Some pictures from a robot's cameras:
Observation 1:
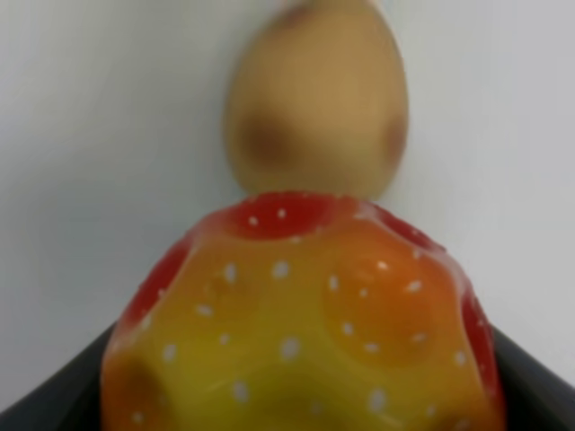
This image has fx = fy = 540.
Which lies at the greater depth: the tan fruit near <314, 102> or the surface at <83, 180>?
The surface at <83, 180>
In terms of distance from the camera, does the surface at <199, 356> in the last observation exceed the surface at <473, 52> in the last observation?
Nope
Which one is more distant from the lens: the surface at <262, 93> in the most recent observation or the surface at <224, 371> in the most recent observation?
The surface at <262, 93> in the most recent observation
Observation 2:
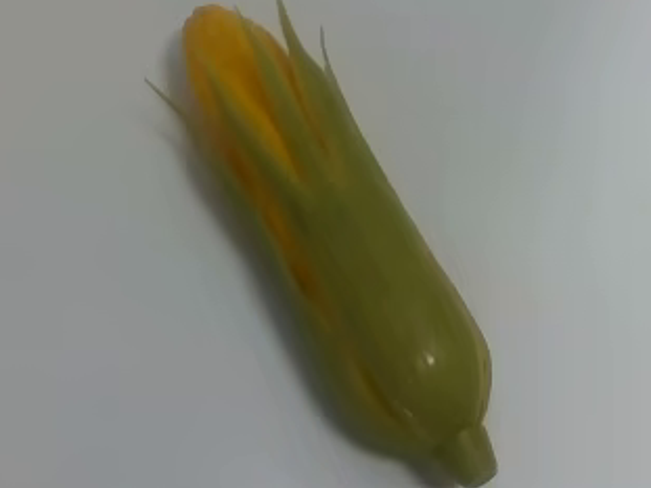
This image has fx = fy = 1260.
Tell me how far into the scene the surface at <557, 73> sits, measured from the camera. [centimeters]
47.6 cm
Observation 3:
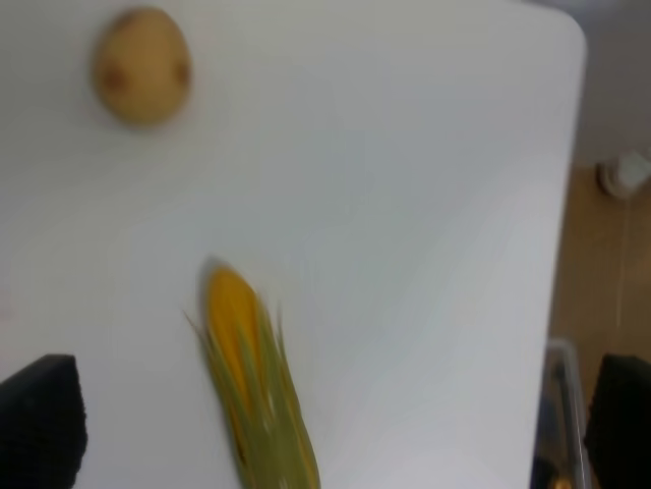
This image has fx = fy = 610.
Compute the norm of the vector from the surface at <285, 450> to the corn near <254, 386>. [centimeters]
4.5 cm
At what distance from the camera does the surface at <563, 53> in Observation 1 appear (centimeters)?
21.0 cm
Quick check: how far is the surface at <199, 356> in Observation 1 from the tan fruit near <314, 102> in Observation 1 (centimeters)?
9.9 cm
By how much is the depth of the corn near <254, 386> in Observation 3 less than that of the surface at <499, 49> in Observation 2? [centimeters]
9.2 cm
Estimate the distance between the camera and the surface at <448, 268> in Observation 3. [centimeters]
46.0 cm
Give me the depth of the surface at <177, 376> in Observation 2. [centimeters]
40.2 cm
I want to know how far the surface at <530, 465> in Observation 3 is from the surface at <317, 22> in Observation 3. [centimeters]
36.3 cm
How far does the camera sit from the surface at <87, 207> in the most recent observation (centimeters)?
42.2 cm
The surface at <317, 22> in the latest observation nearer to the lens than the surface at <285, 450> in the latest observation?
Nope
